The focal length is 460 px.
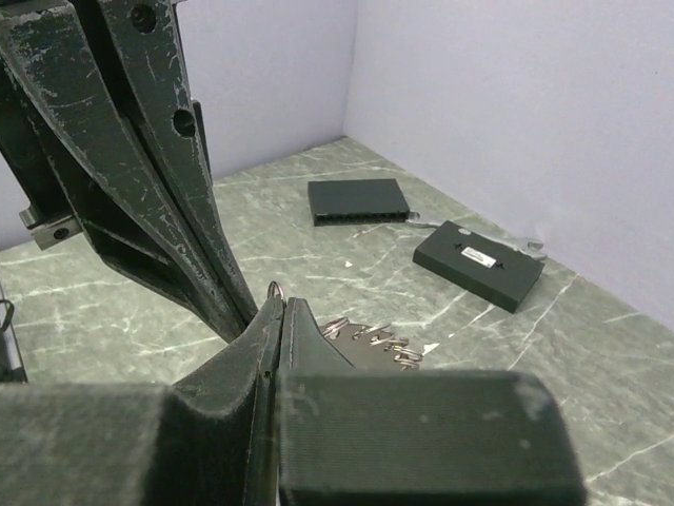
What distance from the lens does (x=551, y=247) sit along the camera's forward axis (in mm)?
732

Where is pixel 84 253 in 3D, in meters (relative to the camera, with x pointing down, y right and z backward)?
(0.001, -0.384, -0.668)

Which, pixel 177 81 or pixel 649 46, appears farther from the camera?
pixel 649 46

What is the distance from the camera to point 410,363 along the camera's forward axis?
551mm

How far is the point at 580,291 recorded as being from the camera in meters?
0.676

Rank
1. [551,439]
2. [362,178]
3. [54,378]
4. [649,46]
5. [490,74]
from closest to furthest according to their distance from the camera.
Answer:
1. [551,439]
2. [54,378]
3. [649,46]
4. [490,74]
5. [362,178]

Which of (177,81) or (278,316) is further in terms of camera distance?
(177,81)

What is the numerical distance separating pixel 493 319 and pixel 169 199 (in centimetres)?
55.1

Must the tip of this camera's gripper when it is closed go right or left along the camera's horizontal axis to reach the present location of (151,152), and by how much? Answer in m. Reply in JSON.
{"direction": "left", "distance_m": 0.045}

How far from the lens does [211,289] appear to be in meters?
0.154

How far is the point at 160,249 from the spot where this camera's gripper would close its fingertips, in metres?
0.052

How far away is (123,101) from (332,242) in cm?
58.6

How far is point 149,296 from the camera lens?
0.611 meters

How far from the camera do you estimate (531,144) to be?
2.301ft

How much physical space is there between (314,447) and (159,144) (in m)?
0.134

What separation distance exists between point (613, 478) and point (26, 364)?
65.1 centimetres

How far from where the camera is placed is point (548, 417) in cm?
3.3

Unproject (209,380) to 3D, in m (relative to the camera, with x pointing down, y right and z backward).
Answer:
(0.023, -0.023, -0.080)

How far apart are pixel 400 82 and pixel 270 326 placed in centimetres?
82.7

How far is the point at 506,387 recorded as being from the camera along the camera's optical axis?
0.034m

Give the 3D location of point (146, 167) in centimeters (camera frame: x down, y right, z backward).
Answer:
(-2.7, -6.1, -14.1)

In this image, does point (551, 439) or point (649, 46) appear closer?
point (551, 439)

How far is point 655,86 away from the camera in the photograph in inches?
21.87

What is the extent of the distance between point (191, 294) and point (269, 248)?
54.2 cm

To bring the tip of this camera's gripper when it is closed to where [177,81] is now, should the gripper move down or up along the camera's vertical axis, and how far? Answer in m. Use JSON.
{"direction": "up", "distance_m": 0.073}

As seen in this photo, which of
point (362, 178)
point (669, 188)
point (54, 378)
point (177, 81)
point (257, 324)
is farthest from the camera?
point (362, 178)

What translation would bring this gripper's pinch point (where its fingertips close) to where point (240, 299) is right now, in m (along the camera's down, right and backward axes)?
(-0.002, -0.018, -0.009)
